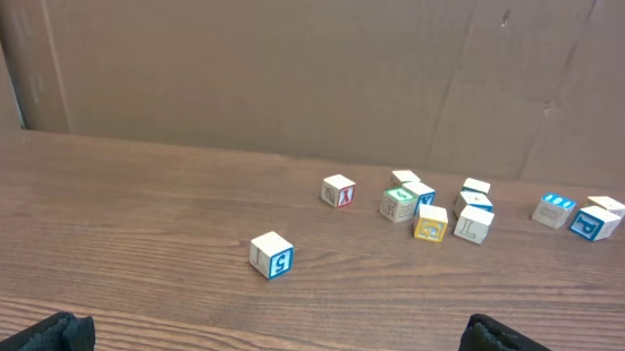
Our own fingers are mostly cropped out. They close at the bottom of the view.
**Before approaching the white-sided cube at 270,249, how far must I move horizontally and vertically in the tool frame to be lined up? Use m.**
Shift 0.007 meters right and 0.119 meters down.

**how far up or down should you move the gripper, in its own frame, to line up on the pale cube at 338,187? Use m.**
The gripper's vertical error to the pale cube at 338,187, expressed in its own frame, is 0.114 meters down.

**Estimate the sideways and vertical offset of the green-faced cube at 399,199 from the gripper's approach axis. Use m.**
The gripper should go 0.164 meters right and 0.117 meters down.

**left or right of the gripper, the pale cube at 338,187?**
Right.

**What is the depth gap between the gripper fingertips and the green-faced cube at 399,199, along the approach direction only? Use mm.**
Around 330 millimeters forward.

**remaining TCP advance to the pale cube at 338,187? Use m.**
Estimated 0.358 meters.

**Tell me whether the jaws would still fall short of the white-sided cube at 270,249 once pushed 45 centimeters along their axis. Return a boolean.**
false

